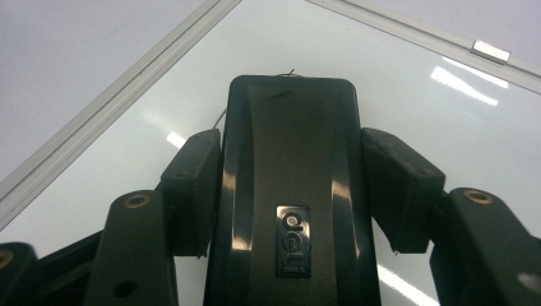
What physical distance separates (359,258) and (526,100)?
0.447 ft

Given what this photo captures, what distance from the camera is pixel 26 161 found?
0.442 feet

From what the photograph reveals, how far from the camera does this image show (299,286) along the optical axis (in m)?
0.071

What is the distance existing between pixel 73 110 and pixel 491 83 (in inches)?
8.84

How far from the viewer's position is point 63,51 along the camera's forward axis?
0.558 ft

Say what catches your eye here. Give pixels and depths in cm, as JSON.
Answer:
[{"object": "black eraser", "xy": [290, 185], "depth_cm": 8.4}]

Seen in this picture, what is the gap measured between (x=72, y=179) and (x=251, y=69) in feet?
0.334

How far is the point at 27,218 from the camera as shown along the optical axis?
4.70 inches

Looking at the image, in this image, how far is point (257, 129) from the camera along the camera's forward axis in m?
0.094

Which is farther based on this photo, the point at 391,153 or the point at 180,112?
the point at 180,112

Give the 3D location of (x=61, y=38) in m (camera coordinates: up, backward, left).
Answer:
(0.073, -0.175, 0.132)

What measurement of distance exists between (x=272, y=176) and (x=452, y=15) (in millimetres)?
182

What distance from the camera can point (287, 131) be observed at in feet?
0.306

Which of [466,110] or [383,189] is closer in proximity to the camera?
[383,189]

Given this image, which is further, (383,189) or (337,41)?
(337,41)

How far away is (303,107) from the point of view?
9.8 cm

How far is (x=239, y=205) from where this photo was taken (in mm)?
82

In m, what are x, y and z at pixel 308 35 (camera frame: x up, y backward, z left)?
(0.068, -0.160, -0.022)
